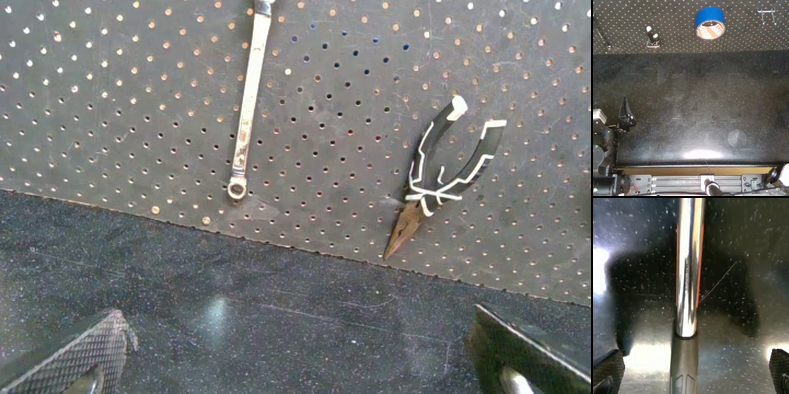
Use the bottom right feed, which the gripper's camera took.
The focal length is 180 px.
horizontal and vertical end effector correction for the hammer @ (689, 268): 4 millimeters left, 47 millimeters up
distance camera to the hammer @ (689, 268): 80 millimeters
